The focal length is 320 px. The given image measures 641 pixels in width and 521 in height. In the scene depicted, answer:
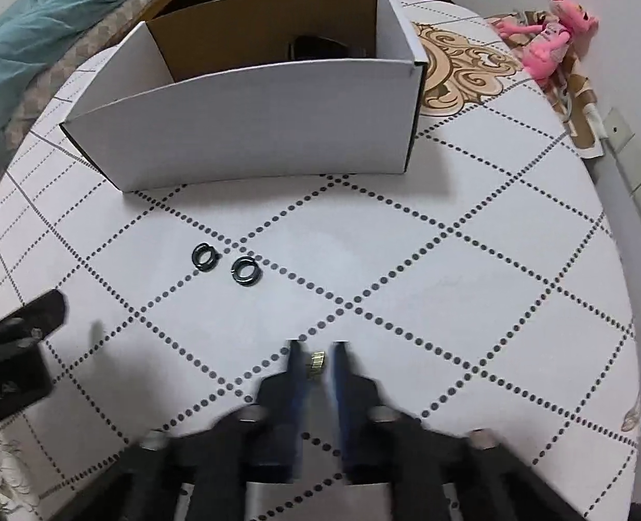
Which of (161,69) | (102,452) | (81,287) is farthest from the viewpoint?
(161,69)

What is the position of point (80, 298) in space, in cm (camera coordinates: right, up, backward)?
(-14.3, -2.2, -15.1)

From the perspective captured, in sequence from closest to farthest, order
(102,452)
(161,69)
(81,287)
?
(102,452) → (81,287) → (161,69)

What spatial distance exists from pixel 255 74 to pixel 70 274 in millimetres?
165

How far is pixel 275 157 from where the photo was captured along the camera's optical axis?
0.157 meters

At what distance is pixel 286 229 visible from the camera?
0.514 feet

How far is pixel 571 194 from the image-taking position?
15.4 cm

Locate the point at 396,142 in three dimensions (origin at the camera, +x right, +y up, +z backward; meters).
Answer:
(0.037, 0.057, -0.144)

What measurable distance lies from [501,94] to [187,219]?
24.0cm

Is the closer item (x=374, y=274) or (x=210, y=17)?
(x=374, y=274)

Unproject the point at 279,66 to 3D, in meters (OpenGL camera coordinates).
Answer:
(-0.015, 0.074, -0.106)

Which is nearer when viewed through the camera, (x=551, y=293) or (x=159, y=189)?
(x=551, y=293)

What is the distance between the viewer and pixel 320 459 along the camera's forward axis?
112 millimetres

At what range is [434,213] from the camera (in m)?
0.154

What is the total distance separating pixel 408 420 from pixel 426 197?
11.6cm

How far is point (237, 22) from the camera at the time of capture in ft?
0.584

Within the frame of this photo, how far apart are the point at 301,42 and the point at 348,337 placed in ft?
0.664

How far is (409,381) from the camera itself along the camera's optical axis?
0.123m

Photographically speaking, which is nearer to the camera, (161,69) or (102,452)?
(102,452)

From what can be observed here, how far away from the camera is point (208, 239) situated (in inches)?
6.25

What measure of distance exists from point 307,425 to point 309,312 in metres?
0.049

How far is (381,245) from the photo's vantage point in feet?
0.489

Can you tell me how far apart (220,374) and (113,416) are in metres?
0.067
